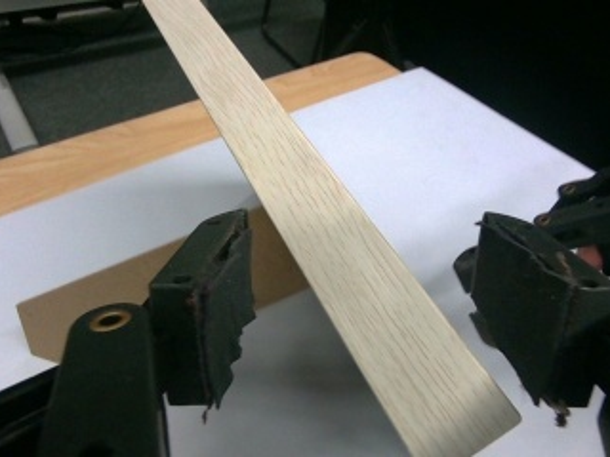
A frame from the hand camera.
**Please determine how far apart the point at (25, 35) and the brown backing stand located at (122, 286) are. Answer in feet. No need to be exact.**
6 ft

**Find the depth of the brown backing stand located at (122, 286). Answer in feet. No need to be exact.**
1 ft

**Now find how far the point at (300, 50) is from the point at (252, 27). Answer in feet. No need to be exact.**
1 ft

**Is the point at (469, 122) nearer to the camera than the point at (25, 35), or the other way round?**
the point at (469, 122)

